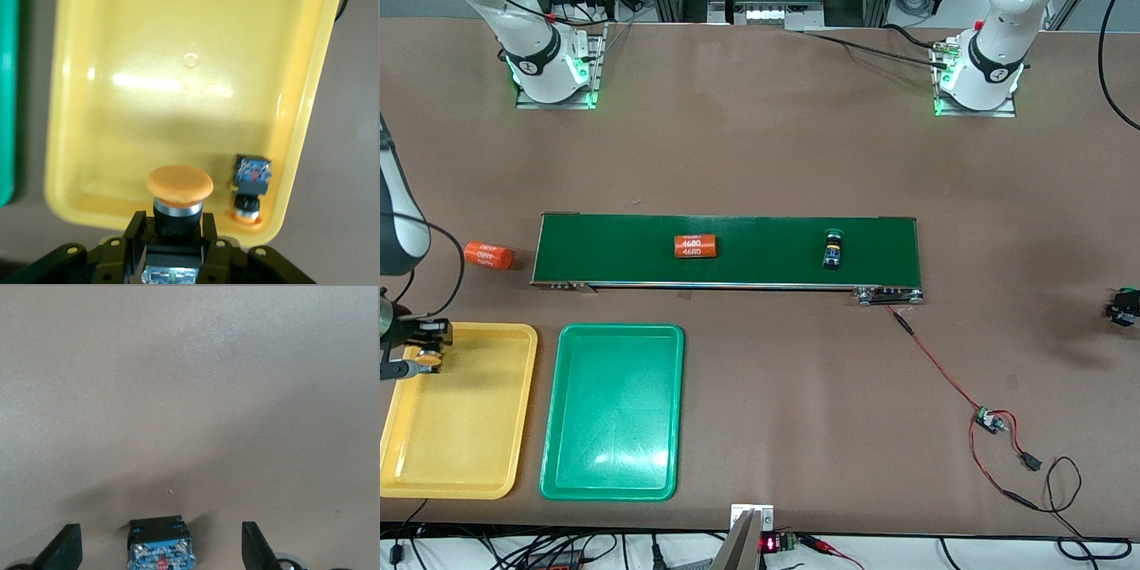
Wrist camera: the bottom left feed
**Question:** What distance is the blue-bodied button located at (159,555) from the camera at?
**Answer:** about 5.8 inches

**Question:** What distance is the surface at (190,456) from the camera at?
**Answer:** about 6.7 inches

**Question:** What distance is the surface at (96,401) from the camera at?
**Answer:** about 6.1 inches

